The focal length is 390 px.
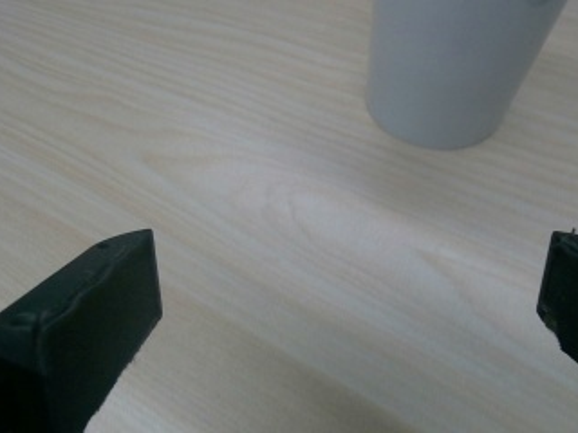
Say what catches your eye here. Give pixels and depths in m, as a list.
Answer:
- cup (450,67): 0.171 m

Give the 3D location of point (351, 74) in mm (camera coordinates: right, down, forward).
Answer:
(40, -91, 250)

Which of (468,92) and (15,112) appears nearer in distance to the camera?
(468,92)

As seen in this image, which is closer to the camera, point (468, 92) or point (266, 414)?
point (266, 414)

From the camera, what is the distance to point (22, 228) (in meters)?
0.210

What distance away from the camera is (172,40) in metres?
0.282

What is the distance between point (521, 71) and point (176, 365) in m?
0.203

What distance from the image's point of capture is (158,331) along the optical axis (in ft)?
0.572

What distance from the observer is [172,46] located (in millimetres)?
279

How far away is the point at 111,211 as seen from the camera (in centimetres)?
21.0

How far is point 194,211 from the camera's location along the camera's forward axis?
20.5cm

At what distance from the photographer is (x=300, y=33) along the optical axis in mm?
276

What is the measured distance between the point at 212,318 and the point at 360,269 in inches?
2.76

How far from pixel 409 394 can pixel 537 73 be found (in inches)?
8.36

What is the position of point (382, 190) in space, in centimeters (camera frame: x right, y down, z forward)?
(4.9, -1.4, 20.2)

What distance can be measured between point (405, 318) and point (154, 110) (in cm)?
18.9

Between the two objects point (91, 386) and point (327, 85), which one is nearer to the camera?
point (91, 386)

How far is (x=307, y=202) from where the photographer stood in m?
0.202
